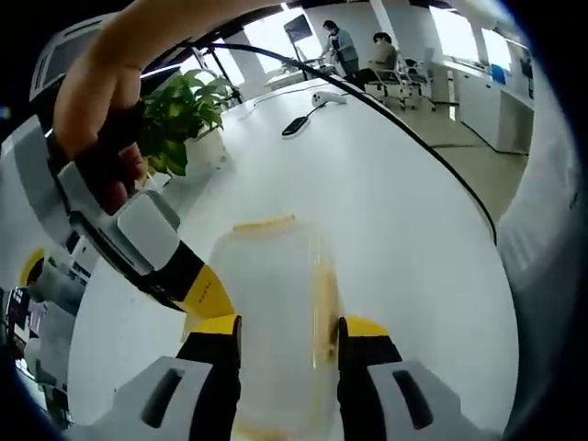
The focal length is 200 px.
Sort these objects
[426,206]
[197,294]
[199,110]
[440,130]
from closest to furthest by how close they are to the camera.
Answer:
[197,294]
[426,206]
[199,110]
[440,130]

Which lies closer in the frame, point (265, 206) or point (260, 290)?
point (260, 290)

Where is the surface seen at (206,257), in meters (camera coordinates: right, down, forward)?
(-0.133, 0.047, 0.285)

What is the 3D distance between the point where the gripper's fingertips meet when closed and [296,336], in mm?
67

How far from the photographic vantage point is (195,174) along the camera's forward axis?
1.515 feet

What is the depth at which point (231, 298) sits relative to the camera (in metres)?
0.219

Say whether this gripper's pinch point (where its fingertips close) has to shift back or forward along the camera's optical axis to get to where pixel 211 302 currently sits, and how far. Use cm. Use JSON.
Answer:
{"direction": "back", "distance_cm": 3.0}

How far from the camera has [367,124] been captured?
15.39 inches

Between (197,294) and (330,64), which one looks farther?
(330,64)

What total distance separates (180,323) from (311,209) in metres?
0.253

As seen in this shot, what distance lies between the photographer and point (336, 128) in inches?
16.71

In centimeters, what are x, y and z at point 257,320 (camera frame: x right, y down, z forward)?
(-3.5, 9.7, 18.8)

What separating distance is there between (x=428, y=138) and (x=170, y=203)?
2.234 m

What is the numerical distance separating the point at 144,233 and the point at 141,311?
32.7 cm

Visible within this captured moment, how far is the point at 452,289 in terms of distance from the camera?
13.6cm

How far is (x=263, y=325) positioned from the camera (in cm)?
18.1

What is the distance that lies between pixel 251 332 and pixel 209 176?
16.85 inches

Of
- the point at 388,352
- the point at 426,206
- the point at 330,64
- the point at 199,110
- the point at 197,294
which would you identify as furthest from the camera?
the point at 330,64

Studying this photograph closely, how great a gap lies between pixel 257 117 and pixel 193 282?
86.5 centimetres

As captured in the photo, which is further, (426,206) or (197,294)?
(426,206)

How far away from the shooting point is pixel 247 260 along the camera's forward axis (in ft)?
0.825

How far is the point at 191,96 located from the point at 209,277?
0.462m

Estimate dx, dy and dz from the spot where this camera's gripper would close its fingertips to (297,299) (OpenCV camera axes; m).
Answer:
(0.009, 0.022, 0.064)

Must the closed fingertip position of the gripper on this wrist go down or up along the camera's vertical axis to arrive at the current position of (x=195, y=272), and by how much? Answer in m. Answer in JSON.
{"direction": "up", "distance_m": 0.029}

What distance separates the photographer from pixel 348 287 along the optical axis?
18.6 cm

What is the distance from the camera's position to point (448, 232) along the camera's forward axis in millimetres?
173

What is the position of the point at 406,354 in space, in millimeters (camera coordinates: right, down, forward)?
(102, 111, 122)
